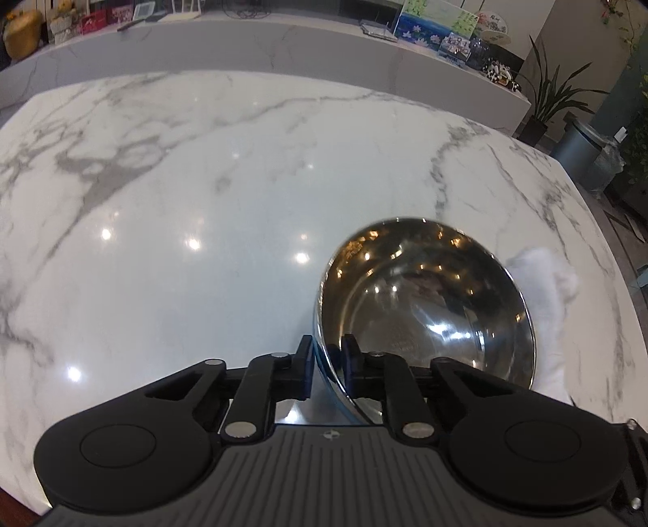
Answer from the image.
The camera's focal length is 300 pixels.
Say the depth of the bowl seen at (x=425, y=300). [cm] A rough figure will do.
Depth: 17 cm.
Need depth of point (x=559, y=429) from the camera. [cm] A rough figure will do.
Around 5 cm.
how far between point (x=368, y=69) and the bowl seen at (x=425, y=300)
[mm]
Close to 1302 mm.
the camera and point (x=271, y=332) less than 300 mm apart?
yep
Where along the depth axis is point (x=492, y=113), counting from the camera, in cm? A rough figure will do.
I'd estimate 121 cm.
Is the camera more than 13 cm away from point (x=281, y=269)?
yep
